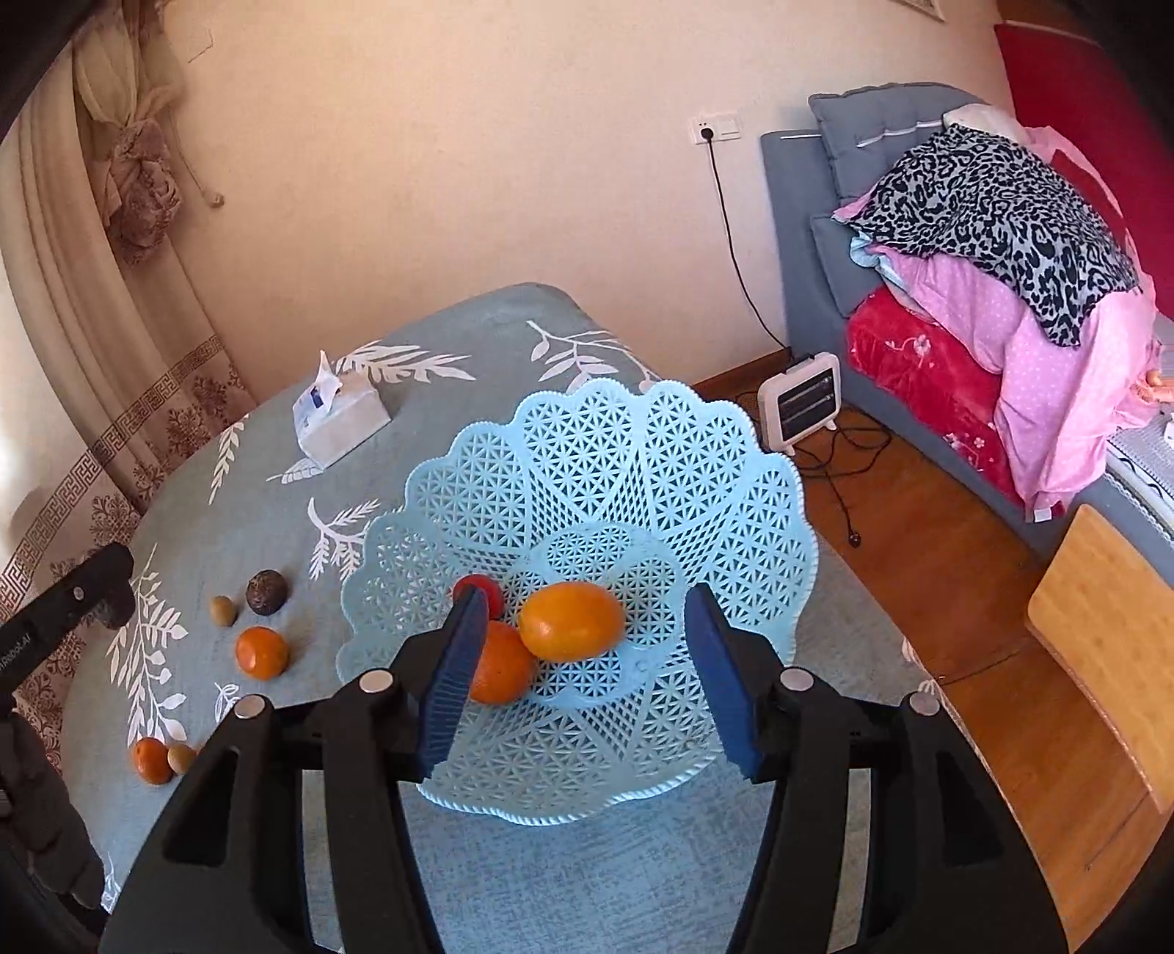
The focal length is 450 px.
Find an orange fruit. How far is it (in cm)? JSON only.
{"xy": [572, 621], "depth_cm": 17.5}
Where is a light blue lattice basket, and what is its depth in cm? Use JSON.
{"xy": [650, 494], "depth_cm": 24.0}
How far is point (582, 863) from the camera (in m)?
0.126
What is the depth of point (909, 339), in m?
0.937
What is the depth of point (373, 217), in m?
0.915
